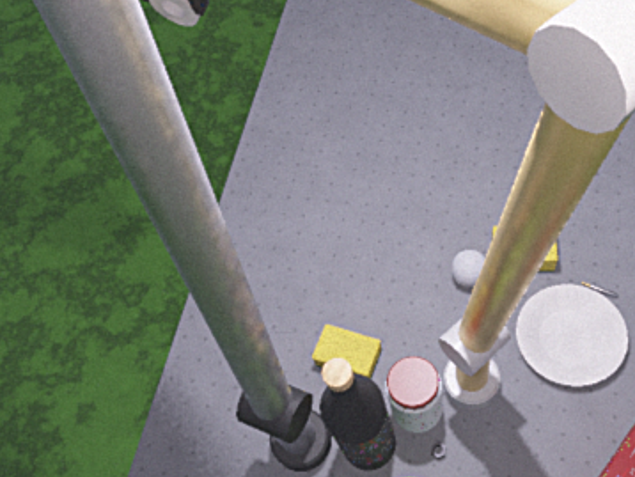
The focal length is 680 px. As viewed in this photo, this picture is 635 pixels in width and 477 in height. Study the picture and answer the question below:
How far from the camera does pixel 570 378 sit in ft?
3.02

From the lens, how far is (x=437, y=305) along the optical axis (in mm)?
1030

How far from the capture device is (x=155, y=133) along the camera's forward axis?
1.392 feet

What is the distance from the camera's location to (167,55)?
273.5 centimetres

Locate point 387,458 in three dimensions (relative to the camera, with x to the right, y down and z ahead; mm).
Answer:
(96, 299, 907)

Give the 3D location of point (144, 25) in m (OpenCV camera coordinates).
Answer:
(-0.092, -0.115, 0.387)

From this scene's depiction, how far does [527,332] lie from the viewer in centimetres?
96.8

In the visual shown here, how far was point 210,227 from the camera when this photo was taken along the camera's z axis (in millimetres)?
508

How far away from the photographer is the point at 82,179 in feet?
8.16

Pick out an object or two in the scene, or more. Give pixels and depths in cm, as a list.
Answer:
- sponge [348, 348]: 98.3 cm
- bottle [357, 415]: 74.6 cm
- ball [467, 266]: 99.4 cm

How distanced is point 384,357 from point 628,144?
55.7 centimetres

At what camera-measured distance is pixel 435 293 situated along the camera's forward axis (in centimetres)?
104.1

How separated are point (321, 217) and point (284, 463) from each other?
1.358 feet
